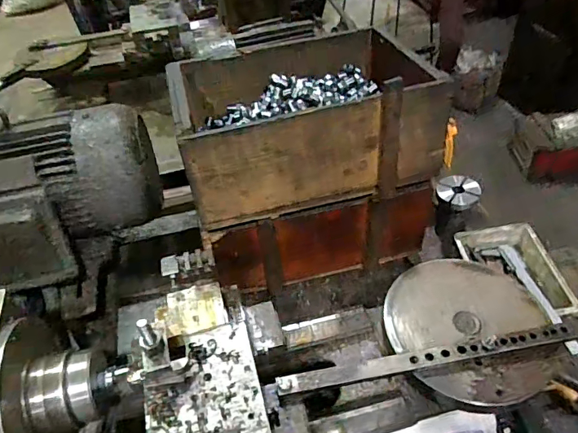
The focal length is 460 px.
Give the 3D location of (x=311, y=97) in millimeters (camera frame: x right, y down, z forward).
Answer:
(33, -177, 682)

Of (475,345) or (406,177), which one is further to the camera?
(406,177)

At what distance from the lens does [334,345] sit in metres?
0.581

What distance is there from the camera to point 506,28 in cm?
225.8

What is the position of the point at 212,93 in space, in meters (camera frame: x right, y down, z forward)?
(-0.126, -0.202, 0.747)

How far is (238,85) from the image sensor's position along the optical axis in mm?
757

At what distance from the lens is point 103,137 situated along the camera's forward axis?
0.634 m

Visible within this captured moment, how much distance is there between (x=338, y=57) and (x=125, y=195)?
41.6 centimetres

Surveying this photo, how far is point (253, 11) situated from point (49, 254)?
0.843 m

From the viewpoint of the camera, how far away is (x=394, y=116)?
1.927 feet

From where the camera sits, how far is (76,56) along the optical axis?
47.59 inches

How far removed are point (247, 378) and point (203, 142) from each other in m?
0.275

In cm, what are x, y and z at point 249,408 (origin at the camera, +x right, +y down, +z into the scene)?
(-3.7, 18.2, 43.4)

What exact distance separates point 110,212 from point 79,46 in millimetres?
773

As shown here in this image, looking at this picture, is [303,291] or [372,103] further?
[303,291]

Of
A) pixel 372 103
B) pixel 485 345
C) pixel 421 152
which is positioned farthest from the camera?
pixel 421 152

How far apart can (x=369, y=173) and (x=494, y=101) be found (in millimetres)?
2198

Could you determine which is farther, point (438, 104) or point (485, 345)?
point (438, 104)

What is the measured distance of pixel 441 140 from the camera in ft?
2.111

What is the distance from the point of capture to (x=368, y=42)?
30.24 inches

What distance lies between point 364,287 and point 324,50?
40.4 cm

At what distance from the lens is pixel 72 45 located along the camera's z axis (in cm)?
121.0

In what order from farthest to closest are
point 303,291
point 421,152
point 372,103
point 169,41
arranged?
1. point 169,41
2. point 303,291
3. point 421,152
4. point 372,103
